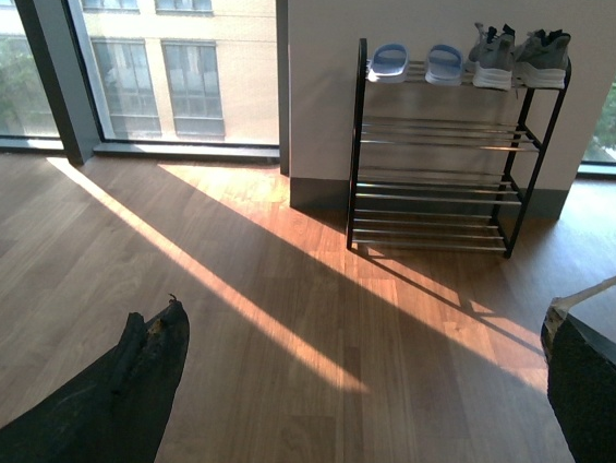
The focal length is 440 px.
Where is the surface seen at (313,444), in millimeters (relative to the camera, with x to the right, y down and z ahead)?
(10, 373, 763)

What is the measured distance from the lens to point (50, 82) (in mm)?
1607

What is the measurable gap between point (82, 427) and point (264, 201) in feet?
4.605

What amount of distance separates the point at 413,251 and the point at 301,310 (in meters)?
0.383

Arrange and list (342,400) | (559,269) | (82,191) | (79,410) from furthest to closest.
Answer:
(82,191), (559,269), (342,400), (79,410)

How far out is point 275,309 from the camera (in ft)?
3.389

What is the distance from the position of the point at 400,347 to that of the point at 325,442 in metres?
0.264

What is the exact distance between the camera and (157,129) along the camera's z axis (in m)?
1.865

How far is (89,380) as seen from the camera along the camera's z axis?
0.243 ft

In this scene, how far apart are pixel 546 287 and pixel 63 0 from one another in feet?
6.051

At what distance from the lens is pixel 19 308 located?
1054mm

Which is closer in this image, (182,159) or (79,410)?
(79,410)

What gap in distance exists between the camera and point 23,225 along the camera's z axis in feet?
4.453

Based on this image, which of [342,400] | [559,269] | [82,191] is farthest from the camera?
[82,191]

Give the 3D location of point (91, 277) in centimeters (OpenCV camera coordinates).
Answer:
(-56.2, 12.0, 114.2)

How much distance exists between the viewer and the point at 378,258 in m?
1.187

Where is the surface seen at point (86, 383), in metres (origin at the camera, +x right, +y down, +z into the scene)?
(-0.037, 0.025, 0.073)

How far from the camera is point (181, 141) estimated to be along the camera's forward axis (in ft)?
6.172

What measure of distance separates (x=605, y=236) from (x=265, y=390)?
3.604 ft

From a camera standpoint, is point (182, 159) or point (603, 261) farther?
point (182, 159)

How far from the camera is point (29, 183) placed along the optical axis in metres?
1.585

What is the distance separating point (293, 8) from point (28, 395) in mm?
1055

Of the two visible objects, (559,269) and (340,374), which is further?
(559,269)
